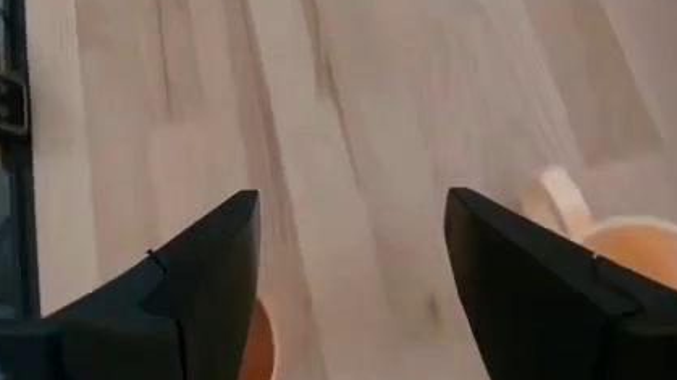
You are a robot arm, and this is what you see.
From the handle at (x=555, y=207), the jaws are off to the left as seen in the photo.
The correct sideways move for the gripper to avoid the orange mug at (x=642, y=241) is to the left.
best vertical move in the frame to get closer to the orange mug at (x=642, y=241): down
